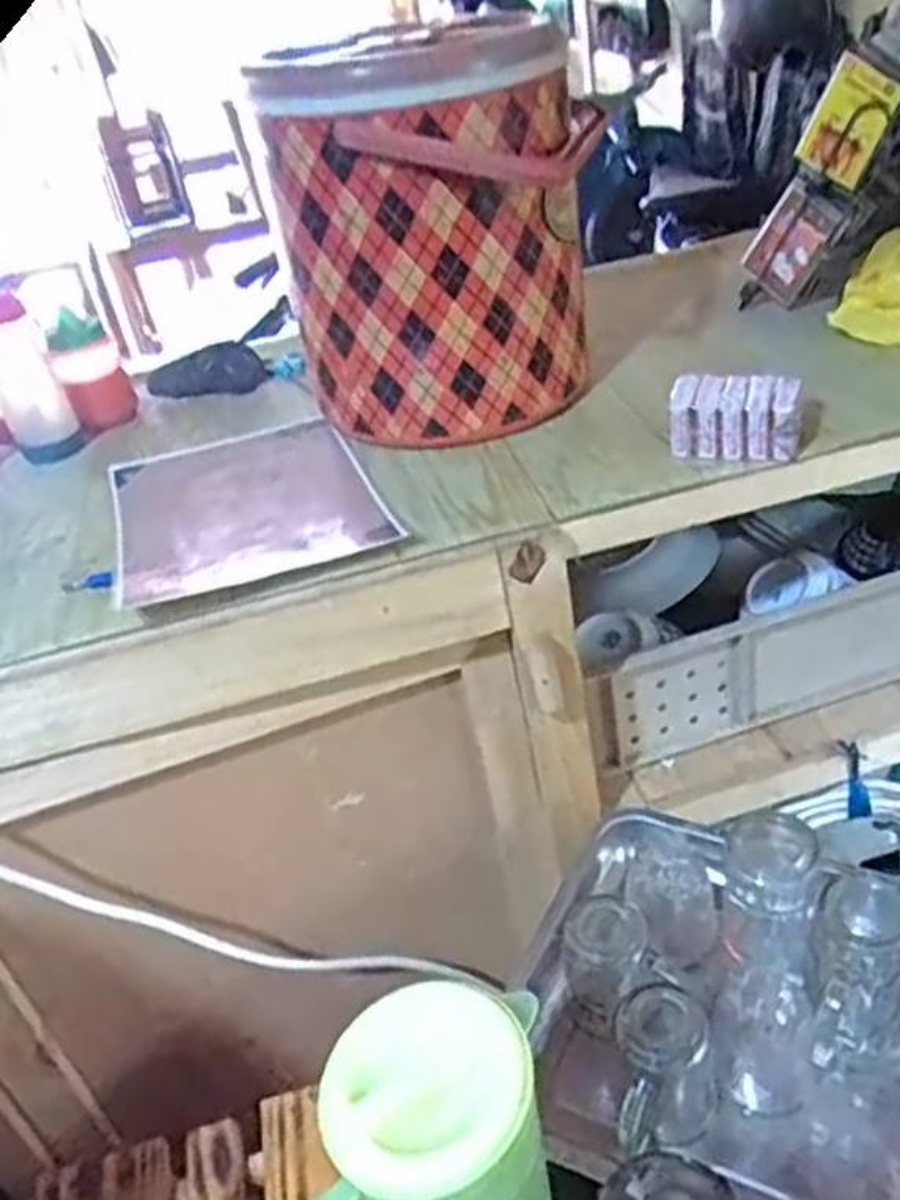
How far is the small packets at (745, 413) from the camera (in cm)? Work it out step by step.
Edges: (668, 418), (803, 419)
Actual size ≈ 11.1 cm
Size in pixels = √((803 - 668)² + (419 - 418)²) = 135 px
Focal length ≈ 1000 px
Distance = focal length × actual size / size in pixels = 1000 × 11.1 / 135 = 82.2 cm
